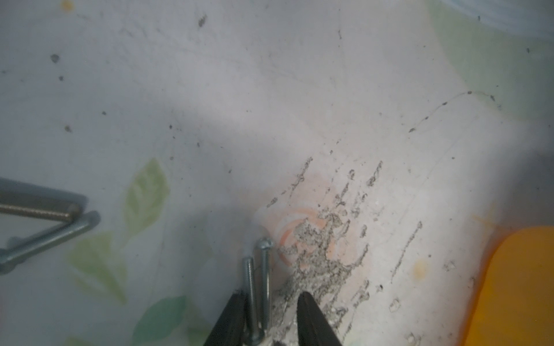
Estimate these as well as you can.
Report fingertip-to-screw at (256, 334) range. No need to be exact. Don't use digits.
Two centimetres.
